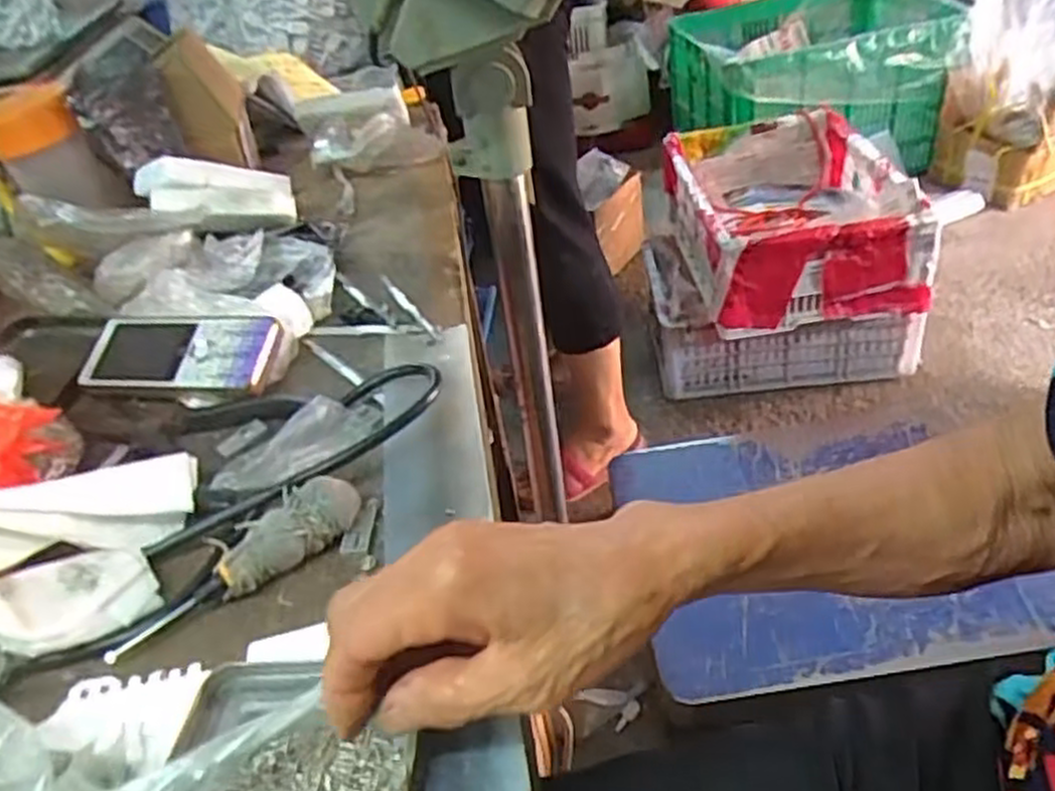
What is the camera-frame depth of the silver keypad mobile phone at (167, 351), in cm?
49.7
